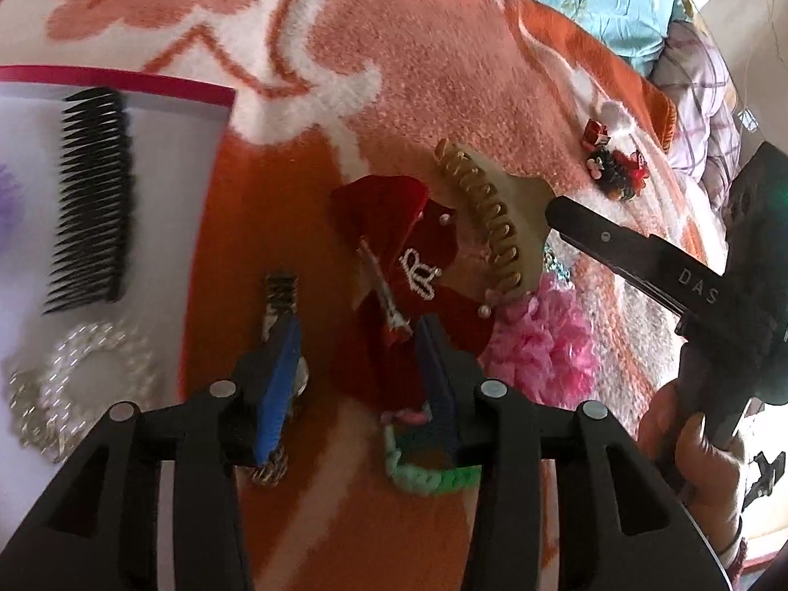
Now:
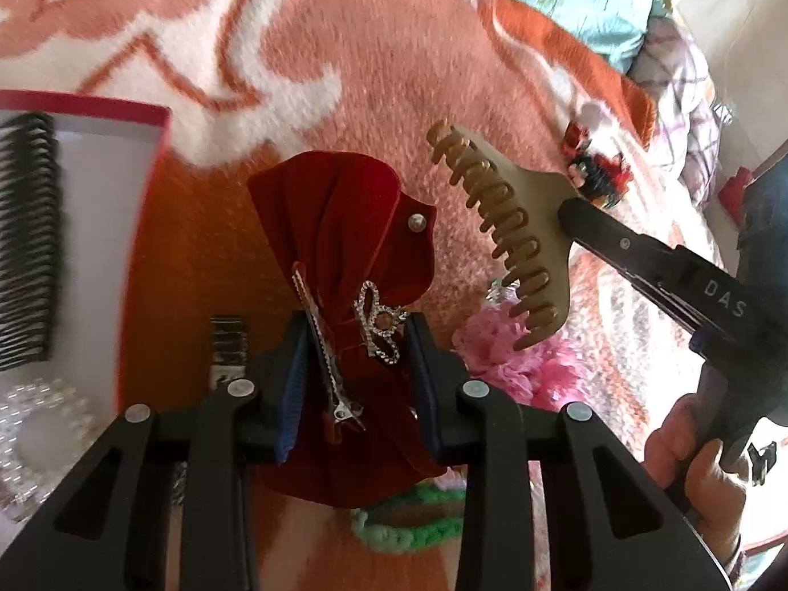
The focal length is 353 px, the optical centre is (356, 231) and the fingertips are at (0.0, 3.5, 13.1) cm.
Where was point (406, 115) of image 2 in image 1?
[439, 107]
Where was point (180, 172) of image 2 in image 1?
[239, 148]
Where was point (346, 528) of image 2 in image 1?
[379, 467]
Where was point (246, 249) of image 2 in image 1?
[300, 214]
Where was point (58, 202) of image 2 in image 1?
[127, 165]
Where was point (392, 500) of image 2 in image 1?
[423, 437]
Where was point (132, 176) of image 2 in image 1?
[200, 149]
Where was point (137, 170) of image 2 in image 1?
[205, 144]
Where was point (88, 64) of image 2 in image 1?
[149, 50]
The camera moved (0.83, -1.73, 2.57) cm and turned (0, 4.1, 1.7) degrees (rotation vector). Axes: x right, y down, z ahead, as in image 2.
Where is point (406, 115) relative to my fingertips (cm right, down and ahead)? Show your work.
Match in image 1: (439, 107)
Lens distortion: small
Corrected for the turn = (439, 107) rotated by (0, -4.1, -1.7) degrees = (409, 107)
Parallax in y = 107 - 115 = -8 px, too small to triangulate
Depth by eye: about 24.5 cm
Right of the camera: about 3.6 cm
Down from the camera: about -8.4 cm
Offset = (right, down, depth) - fingertips = (3.6, -8.4, 24.5) - (0.0, 3.5, 13.1) = (3.6, -11.9, 11.4) cm
Would the fingertips close on that exact spot? no
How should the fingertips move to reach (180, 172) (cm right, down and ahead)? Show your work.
Match in image 1: (239, 148)
Lens distortion: too large to triangulate
Depth by eye: about 17.8 cm
Right of the camera: about -9.9 cm
Down from the camera: about -3.3 cm
Offset = (right, down, depth) - fingertips = (-9.9, -3.3, 17.8) - (0.0, 3.5, 13.1) = (-9.9, -6.8, 4.7) cm
Would the fingertips close on that exact spot? no
